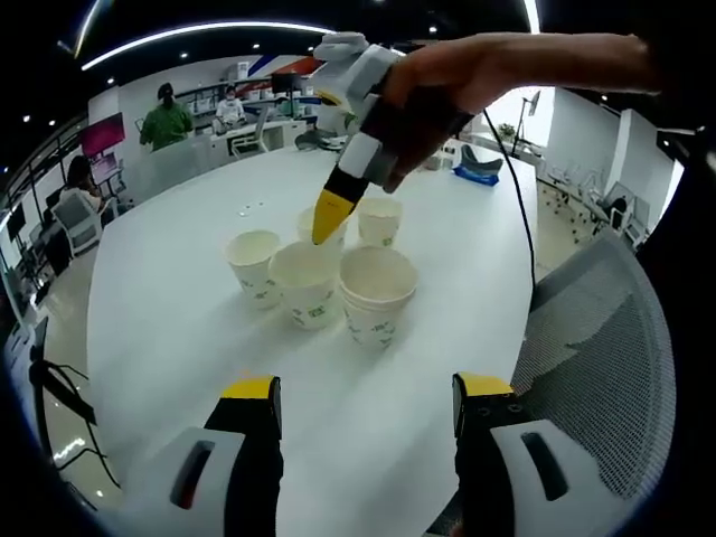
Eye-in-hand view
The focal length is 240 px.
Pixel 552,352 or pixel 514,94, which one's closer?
pixel 552,352
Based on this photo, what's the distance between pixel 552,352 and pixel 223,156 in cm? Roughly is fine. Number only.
287
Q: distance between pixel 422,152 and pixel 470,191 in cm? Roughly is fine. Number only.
57
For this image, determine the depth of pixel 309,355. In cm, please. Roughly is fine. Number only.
24
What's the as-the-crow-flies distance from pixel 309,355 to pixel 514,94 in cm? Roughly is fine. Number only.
513
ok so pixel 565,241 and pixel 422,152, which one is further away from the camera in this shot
pixel 565,241
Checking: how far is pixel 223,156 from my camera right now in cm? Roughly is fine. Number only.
200
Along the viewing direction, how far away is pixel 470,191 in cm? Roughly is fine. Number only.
67
